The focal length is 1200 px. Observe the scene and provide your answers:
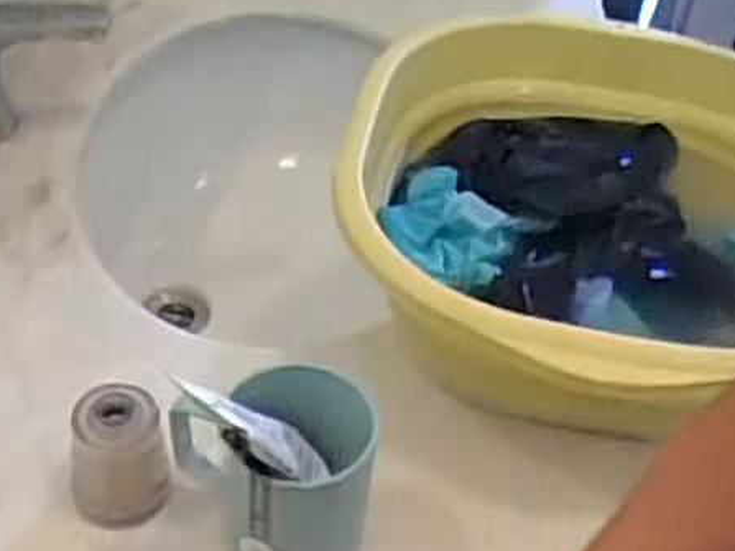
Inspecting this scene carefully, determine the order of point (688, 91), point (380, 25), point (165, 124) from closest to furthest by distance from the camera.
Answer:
point (688, 91) < point (165, 124) < point (380, 25)

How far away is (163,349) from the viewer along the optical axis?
77.5 centimetres

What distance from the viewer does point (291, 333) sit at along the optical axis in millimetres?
1090

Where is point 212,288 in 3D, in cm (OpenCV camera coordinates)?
(-14.0, 1.2, 108.6)

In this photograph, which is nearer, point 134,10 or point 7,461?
point 7,461

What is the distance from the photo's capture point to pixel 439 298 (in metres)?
0.639

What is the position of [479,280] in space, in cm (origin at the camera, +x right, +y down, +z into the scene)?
(7.0, 0.3, 75.0)

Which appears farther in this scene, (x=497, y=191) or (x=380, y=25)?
(x=380, y=25)

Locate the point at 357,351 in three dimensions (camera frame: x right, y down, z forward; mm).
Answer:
(-6, 49, 781)

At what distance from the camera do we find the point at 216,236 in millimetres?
1079

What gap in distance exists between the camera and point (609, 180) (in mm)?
809

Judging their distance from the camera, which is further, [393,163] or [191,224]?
[191,224]

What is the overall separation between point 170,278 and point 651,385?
0.556 metres

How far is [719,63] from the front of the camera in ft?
2.780

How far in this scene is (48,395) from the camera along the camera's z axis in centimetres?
74.4

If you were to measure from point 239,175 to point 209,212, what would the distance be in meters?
0.043

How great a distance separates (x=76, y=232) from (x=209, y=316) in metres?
0.253

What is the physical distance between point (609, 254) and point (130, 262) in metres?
0.462

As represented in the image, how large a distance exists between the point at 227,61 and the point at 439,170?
13.39 inches

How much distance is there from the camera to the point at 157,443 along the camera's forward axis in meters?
0.655

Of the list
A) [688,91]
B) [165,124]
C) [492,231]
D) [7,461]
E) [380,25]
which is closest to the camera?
[7,461]

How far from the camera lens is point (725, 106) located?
84.9 centimetres

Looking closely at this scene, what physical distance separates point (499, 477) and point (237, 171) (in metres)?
0.455
